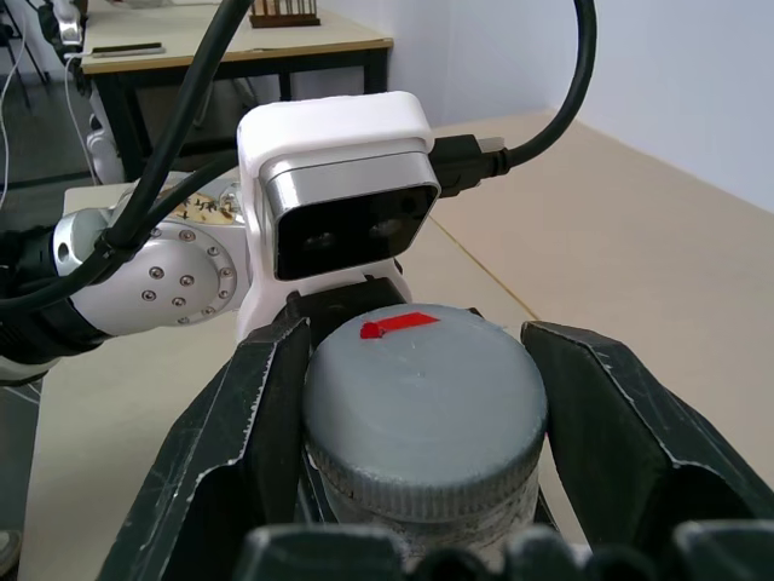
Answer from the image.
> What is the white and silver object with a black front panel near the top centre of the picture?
It is a camera in a white mount, with a black cable plugged into it.
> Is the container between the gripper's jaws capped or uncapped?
Capped
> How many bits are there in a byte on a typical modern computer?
Eight bits
> The lid near [423, 387] — depth? Report lengths in inches. Tell me briefly.
The depth at the lid near [423, 387] is 3.5in.
> Teleop here, how wide is the lid near [423, 387] so I can set the jaws? Report lengths in inches. Use a full sentence.
The physical width of the lid near [423, 387] comes out to 1.7in.
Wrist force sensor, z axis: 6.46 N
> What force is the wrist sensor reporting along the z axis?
The wrist sensor reports a force of 6.46 N along the z axis.
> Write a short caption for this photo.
Robot gripper holding a grey-capped container above a table
